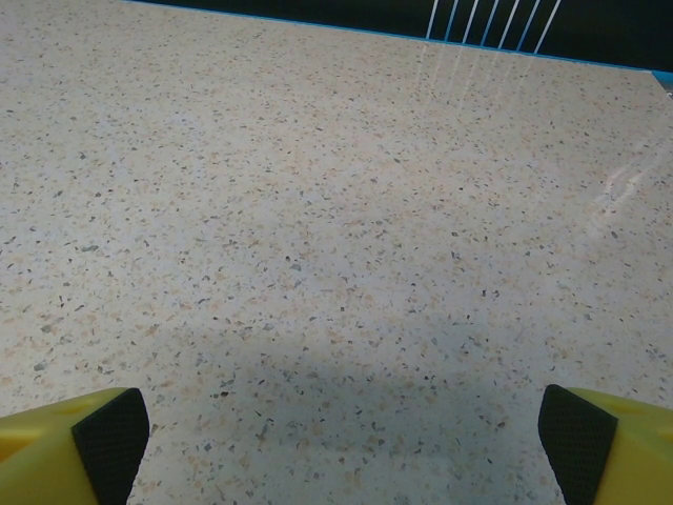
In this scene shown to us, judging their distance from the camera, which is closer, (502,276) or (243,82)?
(502,276)

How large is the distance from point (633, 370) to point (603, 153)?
177 millimetres

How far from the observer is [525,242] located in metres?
0.231

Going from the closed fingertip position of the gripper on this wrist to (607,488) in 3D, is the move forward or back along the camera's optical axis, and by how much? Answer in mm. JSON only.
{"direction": "back", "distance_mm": 22}

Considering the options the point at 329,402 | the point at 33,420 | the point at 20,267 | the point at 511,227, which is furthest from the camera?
the point at 511,227

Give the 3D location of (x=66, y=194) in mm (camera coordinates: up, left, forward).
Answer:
(34, 147, 221)

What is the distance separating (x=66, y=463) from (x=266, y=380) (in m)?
0.102

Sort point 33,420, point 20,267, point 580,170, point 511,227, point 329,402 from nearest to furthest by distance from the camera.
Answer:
point 33,420, point 329,402, point 20,267, point 511,227, point 580,170

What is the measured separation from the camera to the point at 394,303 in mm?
197

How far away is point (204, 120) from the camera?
0.274 metres

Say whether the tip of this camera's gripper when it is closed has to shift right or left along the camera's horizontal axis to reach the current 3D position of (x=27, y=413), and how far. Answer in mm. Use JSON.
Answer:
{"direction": "left", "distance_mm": 60}

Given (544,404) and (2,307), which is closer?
(544,404)

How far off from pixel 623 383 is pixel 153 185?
0.839 ft

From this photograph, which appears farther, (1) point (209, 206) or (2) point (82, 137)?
(2) point (82, 137)

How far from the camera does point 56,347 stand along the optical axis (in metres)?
0.168

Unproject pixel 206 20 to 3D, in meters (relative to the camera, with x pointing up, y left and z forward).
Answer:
(0.213, 0.118, 0.368)

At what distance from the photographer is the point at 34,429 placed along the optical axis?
70 millimetres

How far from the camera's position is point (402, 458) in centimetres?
15.4

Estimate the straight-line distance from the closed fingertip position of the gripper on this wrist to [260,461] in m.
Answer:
0.075

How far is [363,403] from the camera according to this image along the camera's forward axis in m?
0.166

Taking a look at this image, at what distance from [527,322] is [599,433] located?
132 mm

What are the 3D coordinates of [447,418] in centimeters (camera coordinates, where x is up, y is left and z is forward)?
(-6.5, -4.4, 16.5)

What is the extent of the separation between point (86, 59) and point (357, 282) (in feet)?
0.910

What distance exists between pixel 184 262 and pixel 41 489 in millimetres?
145

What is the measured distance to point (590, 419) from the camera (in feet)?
0.248

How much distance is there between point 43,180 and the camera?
226 millimetres

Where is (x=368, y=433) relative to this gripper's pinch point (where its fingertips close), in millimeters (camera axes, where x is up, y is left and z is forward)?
(-34, -10, 66)
